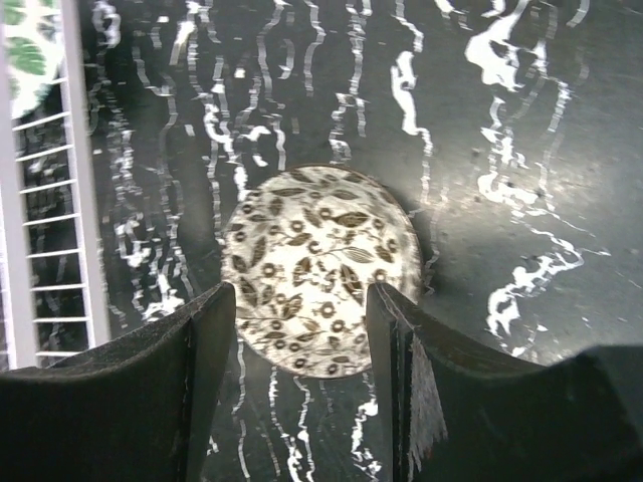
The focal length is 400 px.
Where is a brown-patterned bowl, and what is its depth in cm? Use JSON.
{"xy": [319, 233], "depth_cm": 25.8}
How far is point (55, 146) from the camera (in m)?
0.37
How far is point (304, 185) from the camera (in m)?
0.23
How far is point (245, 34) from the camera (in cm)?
28.9
